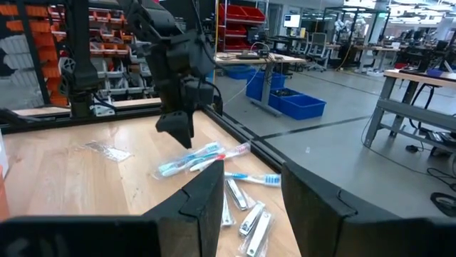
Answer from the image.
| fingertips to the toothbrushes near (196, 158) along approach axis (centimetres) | 37 |
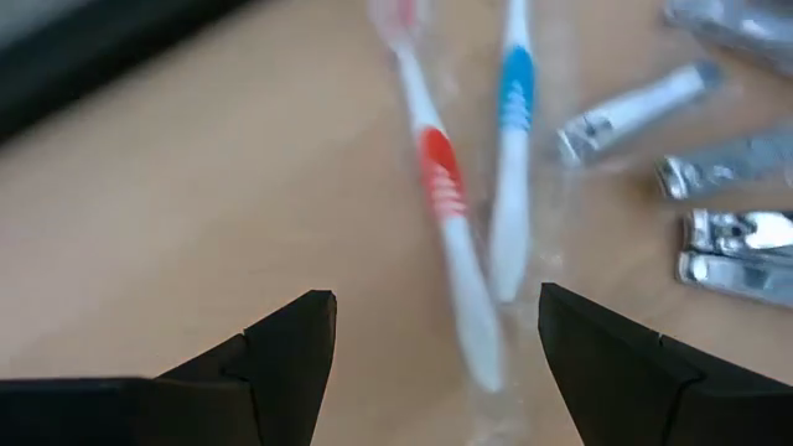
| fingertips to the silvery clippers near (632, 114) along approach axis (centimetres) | 5 |
